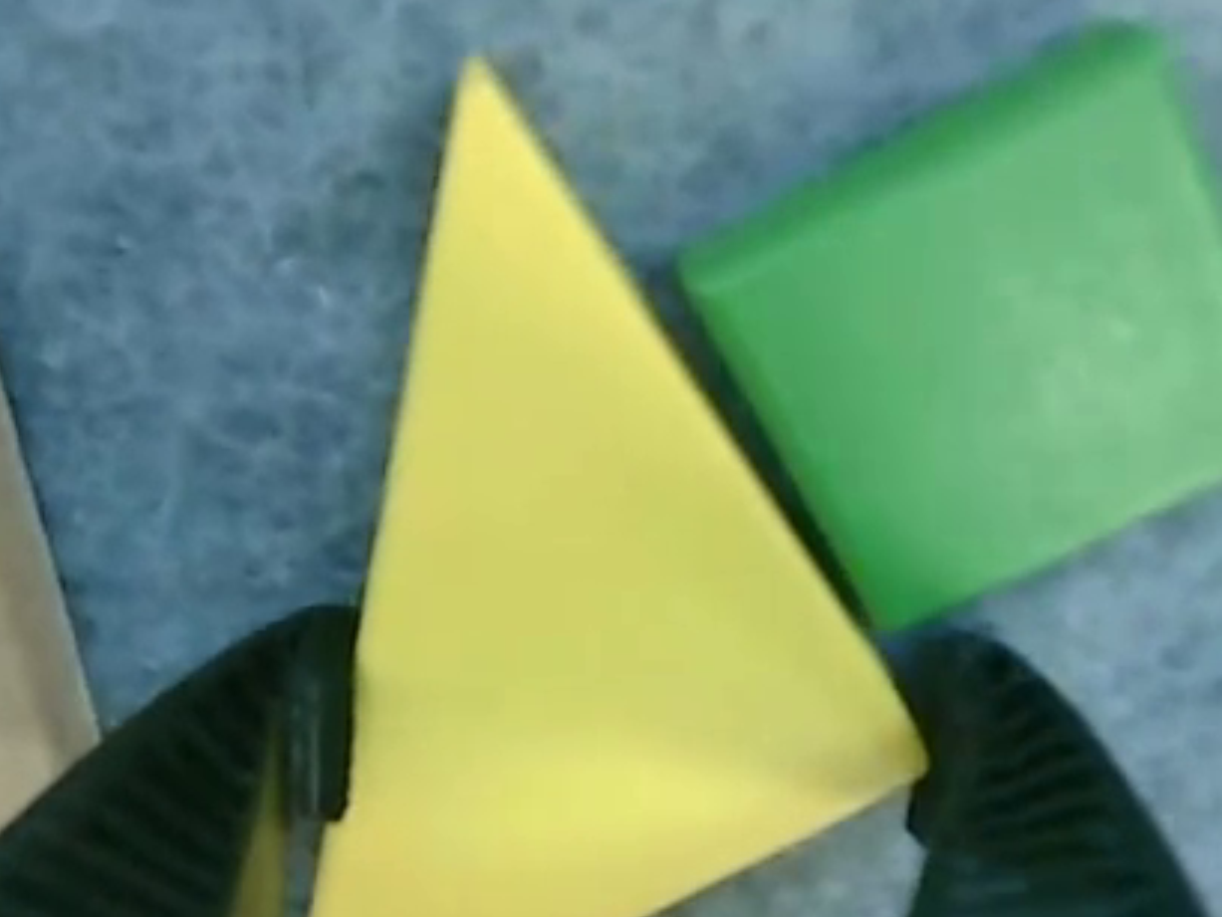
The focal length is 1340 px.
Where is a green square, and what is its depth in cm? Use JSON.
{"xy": [999, 347], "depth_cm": 9.8}
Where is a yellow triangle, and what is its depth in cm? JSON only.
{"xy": [619, 691], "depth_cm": 10.7}
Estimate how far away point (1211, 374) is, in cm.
9.8
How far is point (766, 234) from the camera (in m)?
0.097
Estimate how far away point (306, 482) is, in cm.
11.2
